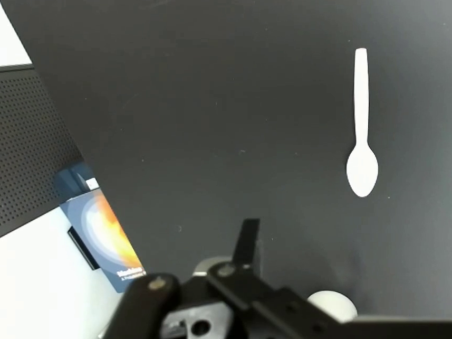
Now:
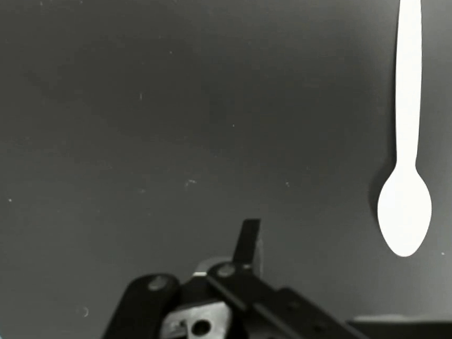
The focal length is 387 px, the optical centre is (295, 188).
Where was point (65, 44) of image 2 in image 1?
[177, 74]
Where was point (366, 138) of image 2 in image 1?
[339, 127]
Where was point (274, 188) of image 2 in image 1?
[288, 155]
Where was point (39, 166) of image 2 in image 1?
[159, 141]
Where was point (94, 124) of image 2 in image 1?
[190, 118]
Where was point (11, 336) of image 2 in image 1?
[136, 243]
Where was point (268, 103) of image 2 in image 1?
[285, 107]
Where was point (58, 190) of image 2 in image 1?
[168, 155]
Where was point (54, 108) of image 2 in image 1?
[169, 109]
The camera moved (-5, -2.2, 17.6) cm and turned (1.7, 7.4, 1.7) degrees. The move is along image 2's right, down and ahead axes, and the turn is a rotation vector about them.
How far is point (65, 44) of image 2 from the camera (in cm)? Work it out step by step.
In image 1: (177, 74)
Lens distortion: small
Corrected for the turn = (177, 74) rotated by (-1.7, -7.4, -1.7) degrees = (118, 85)
Shift in x = 118 - 65 = 53 px
Pixels from centre = 118 - 295 = -177 px
Depth = (focal length * move right - pixels from centre * move ahead) / shift = (387 * (-5) - (-177) * 17.6) / 53 = (-1935 - (-3115.2)) / 53 = 1180.2 / 53 = 22.3 cm
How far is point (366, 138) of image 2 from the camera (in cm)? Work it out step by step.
In image 1: (339, 127)
Lens distortion: small
Corrected for the turn = (339, 127) rotated by (-1.7, -7.4, -1.7) degrees = (287, 139)
Shift in x = 287 - 366 = -79 px
Pixels from centre = 287 - 295 = -8 px
Depth = (focal length * move right - pixels from centre * move ahead) / shift = (387 * (-5) - (-8) * 17.6) / (-79) = (-1935 - (-140.8)) / (-79) = -1794.2 / (-79) = 22.7 cm
